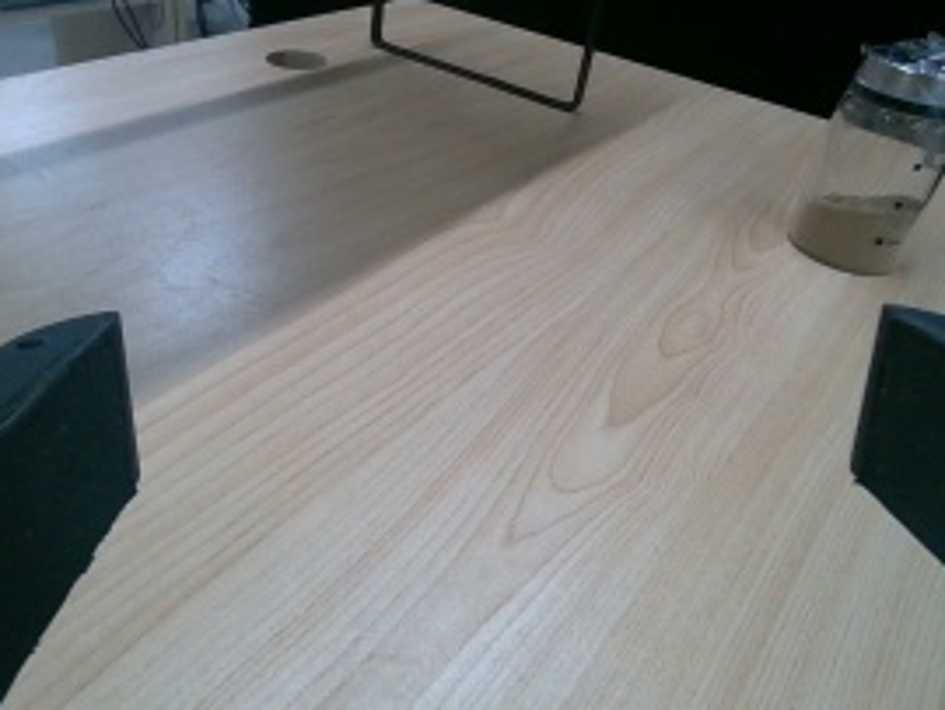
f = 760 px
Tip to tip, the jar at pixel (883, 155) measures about 133 mm.
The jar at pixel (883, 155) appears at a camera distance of 412 mm.
